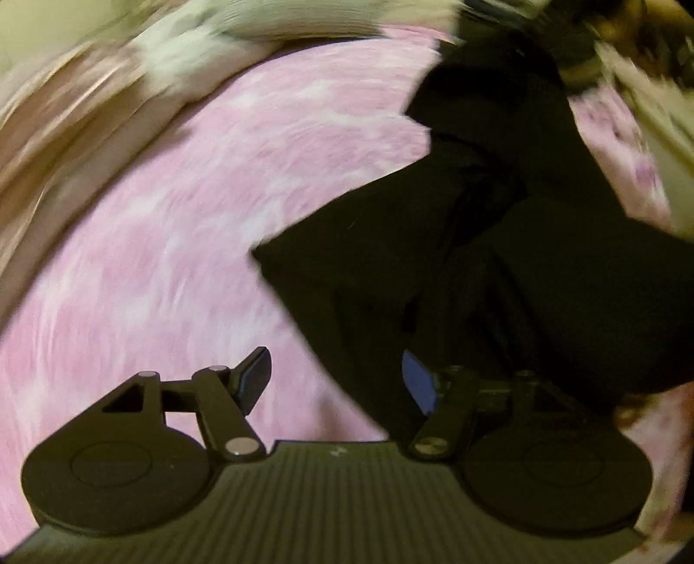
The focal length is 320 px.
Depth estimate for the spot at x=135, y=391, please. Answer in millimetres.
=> Maybe 83 millimetres.
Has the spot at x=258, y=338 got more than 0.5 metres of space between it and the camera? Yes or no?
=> no
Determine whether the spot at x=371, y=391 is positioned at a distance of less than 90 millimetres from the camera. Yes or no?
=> no
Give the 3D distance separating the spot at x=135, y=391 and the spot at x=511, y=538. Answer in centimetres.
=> 10.3 centimetres or so.
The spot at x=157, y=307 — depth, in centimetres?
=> About 25.4 centimetres.
